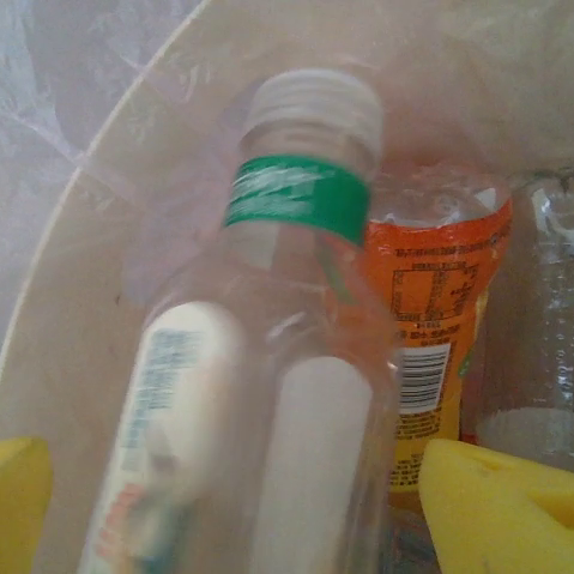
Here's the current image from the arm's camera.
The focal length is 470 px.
<question>What gripper opening do I need for the white barcode label at (423,372)?</question>
<answer>0.6 in.</answer>
<question>Checking: how far is the white barcode label at (423,372) from my camera right now?</question>
<answer>6.6 in.</answer>
<question>From where this photo was taken, how far away is the green label at (303,191)?</question>
<answer>4.6 in.</answer>
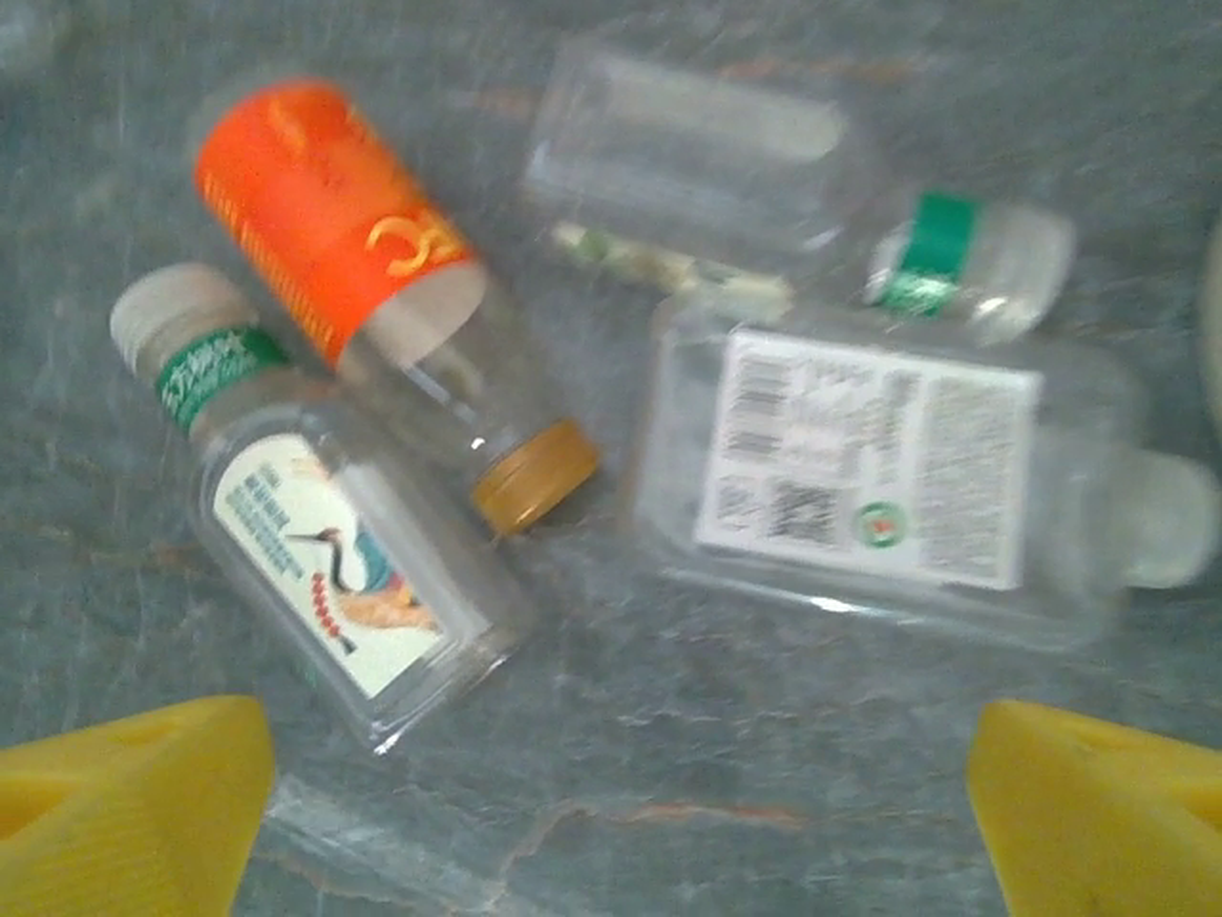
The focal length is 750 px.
<question>What gripper opening do I need for the white label at (863,459)?</question>
<answer>2.4 in.</answer>
<question>Checking: how far is the green label at (226,354) from my camera right now?</question>
<answer>9.0 in.</answer>
<question>From where this photo was taken, how far away is the orange-labelled bottle?</question>
<answer>8.5 in.</answer>
